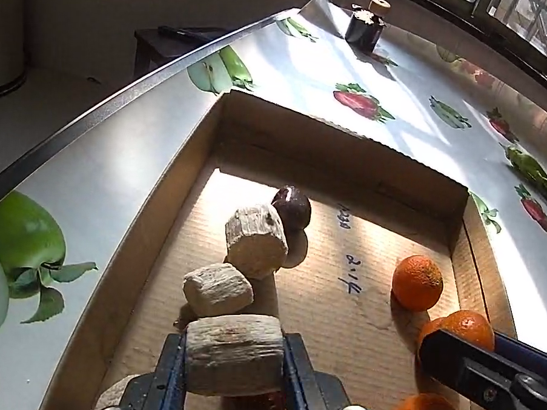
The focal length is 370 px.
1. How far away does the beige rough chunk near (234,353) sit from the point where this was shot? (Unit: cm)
10.7 centimetres
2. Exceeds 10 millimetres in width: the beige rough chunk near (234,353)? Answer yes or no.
yes
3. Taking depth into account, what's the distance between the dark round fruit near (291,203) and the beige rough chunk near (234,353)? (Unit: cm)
11.6 centimetres
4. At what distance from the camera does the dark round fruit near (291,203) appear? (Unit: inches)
8.0 inches
